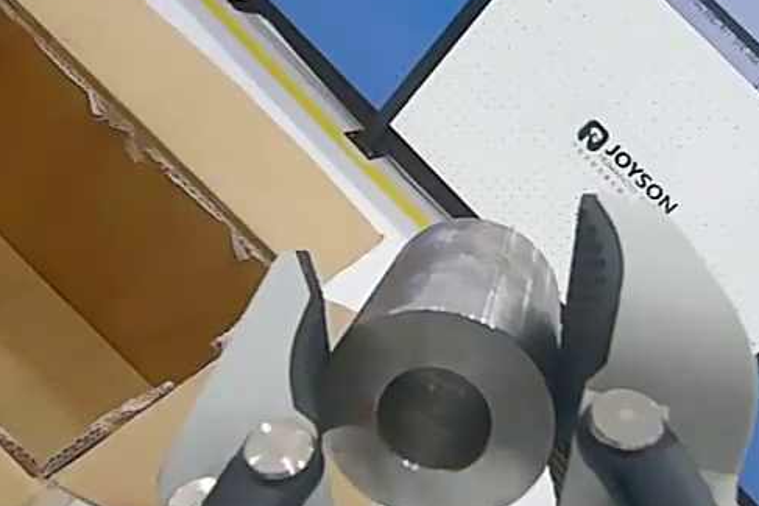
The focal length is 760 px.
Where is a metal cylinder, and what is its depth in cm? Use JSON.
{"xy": [437, 393], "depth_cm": 11.5}
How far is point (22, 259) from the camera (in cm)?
54.7
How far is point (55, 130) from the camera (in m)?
0.512
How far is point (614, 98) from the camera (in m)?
2.495
